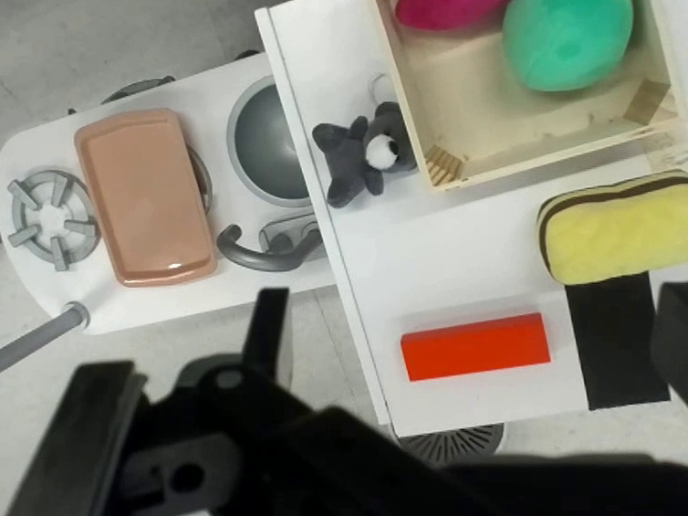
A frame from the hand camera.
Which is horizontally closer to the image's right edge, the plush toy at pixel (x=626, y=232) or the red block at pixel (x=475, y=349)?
the plush toy
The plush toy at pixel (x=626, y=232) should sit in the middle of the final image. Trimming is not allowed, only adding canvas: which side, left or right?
right
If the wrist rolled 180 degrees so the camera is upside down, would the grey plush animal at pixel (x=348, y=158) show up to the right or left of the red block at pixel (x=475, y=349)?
right
